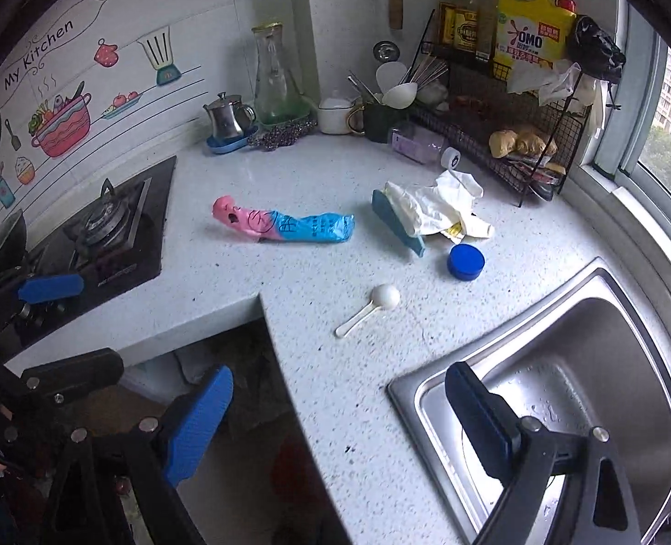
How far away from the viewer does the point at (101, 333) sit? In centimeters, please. 29.7
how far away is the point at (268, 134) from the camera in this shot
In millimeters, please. 524
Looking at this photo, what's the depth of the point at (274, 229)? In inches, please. 13.7
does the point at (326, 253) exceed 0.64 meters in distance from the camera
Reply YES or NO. NO.
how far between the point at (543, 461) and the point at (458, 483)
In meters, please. 0.187
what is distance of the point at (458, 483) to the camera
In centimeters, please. 17.2
